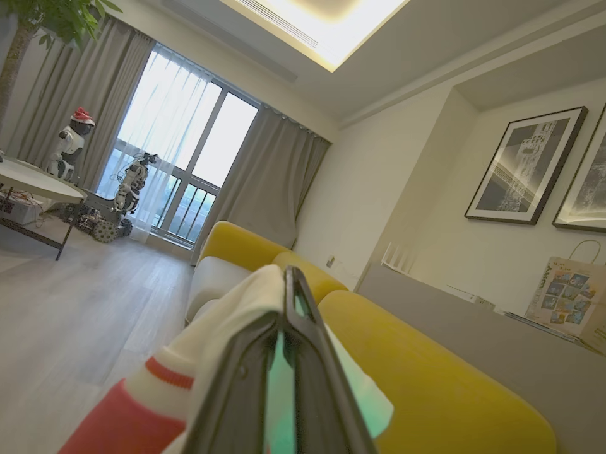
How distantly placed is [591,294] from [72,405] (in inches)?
71.20

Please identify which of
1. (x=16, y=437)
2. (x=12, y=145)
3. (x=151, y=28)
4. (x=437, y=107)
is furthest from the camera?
(x=151, y=28)

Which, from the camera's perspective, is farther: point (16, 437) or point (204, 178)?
point (204, 178)

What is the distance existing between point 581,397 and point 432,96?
2102 mm

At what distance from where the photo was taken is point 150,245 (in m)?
3.498

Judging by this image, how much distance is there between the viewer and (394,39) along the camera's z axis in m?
2.364

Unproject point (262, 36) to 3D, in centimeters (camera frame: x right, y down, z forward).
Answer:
(-39.9, -189.8, 309.0)

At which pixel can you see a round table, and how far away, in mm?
(1, 170), 1627 mm

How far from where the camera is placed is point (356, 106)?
3.483 m

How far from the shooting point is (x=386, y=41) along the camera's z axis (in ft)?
7.909

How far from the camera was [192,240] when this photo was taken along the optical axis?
377.3 cm

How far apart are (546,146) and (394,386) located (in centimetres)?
149.1

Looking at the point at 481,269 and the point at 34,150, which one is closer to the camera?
the point at 481,269

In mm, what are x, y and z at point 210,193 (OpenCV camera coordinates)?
(-1135, -410, 3792)

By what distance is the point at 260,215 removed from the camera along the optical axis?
3650 millimetres

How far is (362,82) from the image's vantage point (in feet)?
9.927

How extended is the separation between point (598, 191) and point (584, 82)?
0.707 m

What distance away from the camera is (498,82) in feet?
6.430
